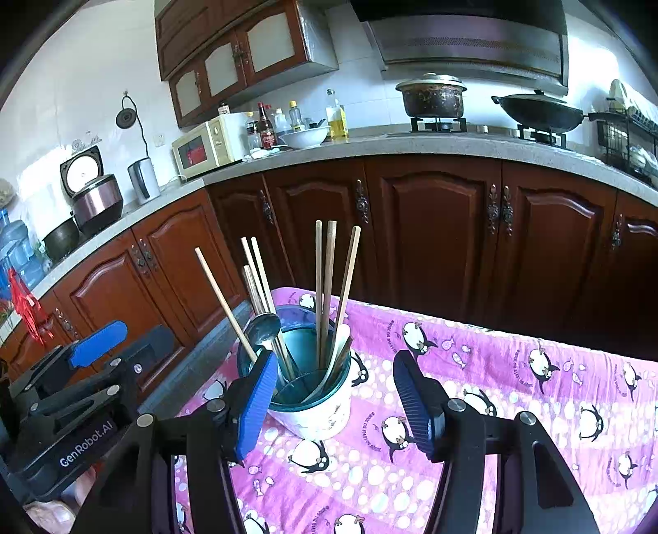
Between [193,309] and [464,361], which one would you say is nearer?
[464,361]

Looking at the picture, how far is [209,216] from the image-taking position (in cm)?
107.4

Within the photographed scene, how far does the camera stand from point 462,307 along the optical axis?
0.793 metres

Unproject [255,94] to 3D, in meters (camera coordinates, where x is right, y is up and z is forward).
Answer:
(-0.437, 1.133, 1.074)

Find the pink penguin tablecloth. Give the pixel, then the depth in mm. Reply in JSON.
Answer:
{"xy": [514, 394], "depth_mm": 251}

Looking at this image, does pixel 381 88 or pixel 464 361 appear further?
pixel 381 88

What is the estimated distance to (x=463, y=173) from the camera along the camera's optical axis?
1.799 ft

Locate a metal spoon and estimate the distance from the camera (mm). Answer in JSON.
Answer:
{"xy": [263, 329], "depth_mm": 261}

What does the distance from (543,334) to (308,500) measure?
90.8 centimetres

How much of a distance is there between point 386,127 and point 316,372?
1155 mm

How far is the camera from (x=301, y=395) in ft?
0.872

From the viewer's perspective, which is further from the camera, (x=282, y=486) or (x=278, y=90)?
(x=278, y=90)

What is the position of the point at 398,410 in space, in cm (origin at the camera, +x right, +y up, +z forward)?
(8.7, -15.2, 29.6)

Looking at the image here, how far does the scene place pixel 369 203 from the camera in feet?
2.421

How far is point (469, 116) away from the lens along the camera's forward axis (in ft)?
2.587

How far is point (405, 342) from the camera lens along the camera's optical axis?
1.136 feet

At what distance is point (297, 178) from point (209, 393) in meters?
0.712

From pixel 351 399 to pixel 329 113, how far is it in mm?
1111

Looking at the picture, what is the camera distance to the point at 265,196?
35.54 inches
